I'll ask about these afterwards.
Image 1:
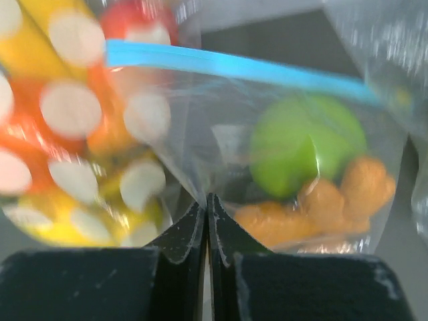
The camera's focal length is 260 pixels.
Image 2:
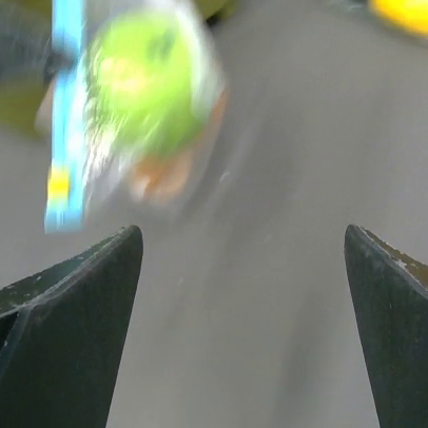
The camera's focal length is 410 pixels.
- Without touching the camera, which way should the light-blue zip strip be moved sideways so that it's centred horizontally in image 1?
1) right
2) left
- 1
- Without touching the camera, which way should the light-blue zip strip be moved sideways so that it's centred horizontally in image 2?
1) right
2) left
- 1
